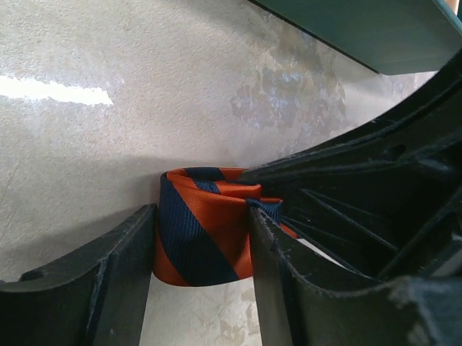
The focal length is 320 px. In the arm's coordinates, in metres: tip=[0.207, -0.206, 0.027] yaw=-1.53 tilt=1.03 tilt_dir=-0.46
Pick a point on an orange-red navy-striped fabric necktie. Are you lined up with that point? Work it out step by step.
Orange-red navy-striped fabric necktie: at (203, 235)
Spot straight below the gripper: (202, 215)
Error right in the picture ~ -0.009 m
Error up in the picture ~ -0.006 m
Picture right, in the arm's axes = (cos(yaw), sin(yaw)) = (cos(-1.53), sin(-1.53)) = (0.041, -0.999)
Picture up, in the arm's axes = (-sin(yaw), cos(yaw)) = (0.999, 0.041)
Move = error right * picture right + error up * picture up = -0.009 * (0.041, -0.999) + (-0.006) * (0.999, 0.041) = (-0.006, 0.009) m
New position = tip + move = (0.207, -0.206) + (-0.006, 0.009) = (0.201, -0.197) m
Distance to move = sqrt((-0.006)**2 + 0.009**2) = 0.011 m
Lined up (within 0.02 m)? 0.011 < 0.02, so yes
